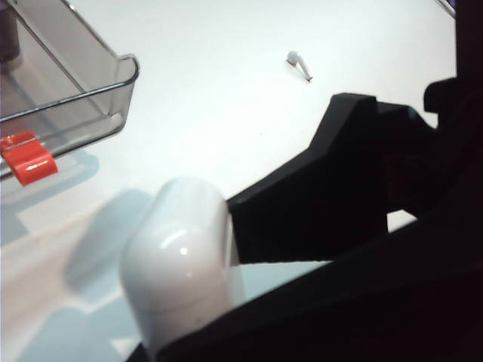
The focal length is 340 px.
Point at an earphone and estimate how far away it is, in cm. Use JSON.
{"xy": [299, 65], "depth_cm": 42.4}
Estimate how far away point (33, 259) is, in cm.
19.3
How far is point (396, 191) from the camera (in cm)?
12.2
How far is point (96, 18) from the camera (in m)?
0.327
